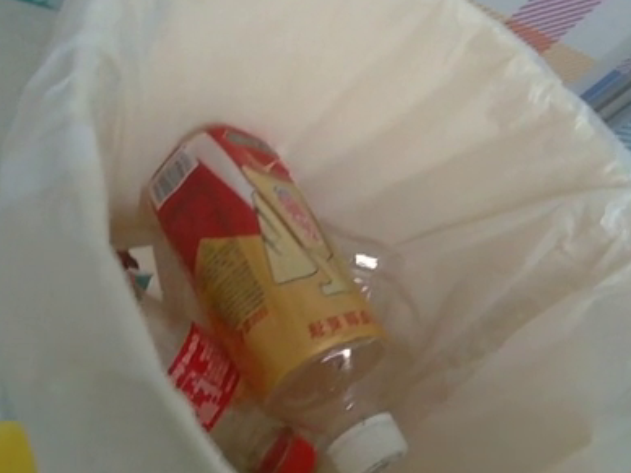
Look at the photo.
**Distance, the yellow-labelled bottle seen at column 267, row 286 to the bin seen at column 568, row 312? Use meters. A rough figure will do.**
0.14 m

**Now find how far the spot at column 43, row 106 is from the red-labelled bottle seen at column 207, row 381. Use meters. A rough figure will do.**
0.17 m

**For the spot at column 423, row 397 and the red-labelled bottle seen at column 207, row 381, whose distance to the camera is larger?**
the spot at column 423, row 397

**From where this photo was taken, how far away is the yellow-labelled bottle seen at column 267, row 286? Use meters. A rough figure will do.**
0.28 m

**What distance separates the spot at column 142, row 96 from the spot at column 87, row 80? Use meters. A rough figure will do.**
0.11 m

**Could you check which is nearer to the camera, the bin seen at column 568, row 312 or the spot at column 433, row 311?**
the bin seen at column 568, row 312

